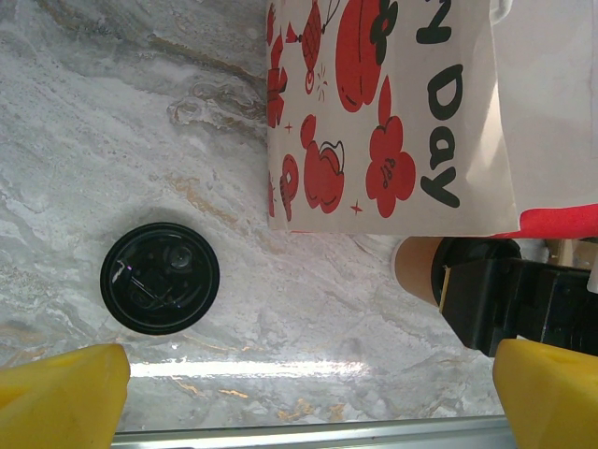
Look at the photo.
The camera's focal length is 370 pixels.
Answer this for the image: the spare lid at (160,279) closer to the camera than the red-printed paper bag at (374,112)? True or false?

False.

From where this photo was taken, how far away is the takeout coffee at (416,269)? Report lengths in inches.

13.4 in.

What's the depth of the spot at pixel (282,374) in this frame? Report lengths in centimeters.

35.3 cm.

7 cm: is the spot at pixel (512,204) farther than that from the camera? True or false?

True.

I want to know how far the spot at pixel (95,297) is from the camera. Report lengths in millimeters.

297 mm.

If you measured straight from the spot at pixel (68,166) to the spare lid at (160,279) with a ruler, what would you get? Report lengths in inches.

4.5 in.

